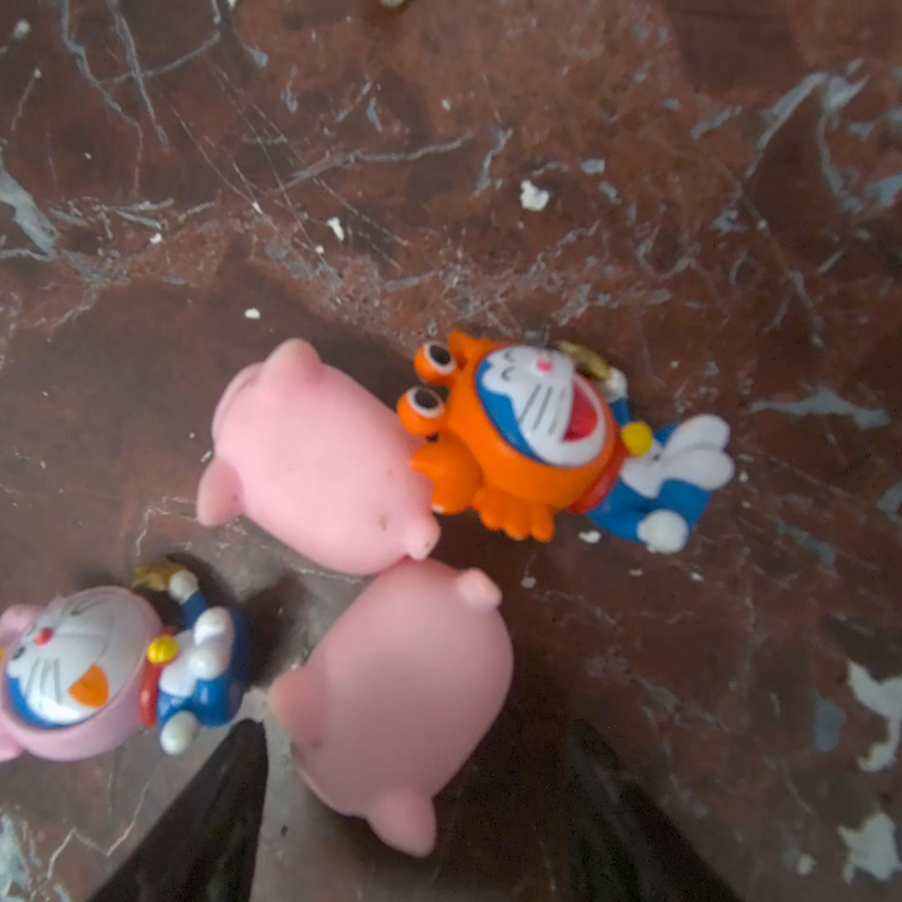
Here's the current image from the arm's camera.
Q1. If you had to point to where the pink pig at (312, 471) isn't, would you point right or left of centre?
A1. right

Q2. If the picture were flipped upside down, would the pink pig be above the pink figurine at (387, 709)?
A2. no

